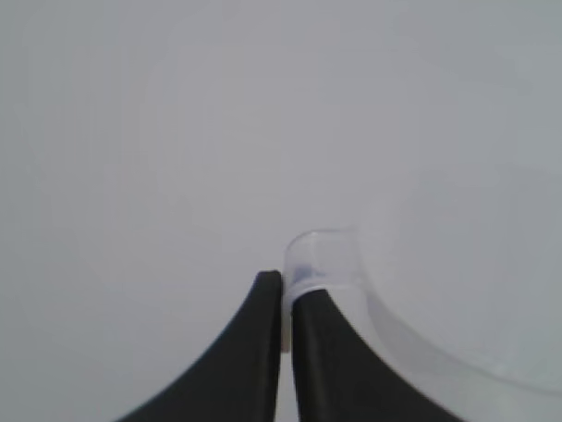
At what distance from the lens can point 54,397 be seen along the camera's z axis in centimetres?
29.9

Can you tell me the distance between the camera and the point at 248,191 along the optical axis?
0.313 m

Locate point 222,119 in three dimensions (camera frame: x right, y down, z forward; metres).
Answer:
(-0.040, -0.062, 0.325)

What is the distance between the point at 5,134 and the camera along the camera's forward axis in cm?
33.4

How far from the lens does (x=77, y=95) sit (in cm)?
33.7

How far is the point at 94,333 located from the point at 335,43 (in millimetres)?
249

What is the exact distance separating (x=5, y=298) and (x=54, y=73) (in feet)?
0.516

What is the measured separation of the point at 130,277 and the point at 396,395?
26.3cm

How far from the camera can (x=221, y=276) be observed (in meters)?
0.302

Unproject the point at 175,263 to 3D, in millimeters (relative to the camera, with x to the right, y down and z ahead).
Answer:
(-67, 33, 307)

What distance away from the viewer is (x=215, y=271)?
0.303 m

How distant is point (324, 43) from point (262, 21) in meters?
0.048

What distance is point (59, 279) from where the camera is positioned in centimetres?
31.1

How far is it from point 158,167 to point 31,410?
0.547 feet

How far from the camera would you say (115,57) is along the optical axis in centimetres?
34.1

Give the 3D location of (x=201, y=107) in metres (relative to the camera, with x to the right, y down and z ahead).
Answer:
(-0.055, -0.071, 0.328)

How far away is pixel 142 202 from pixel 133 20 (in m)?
0.137

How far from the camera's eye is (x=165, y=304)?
302mm
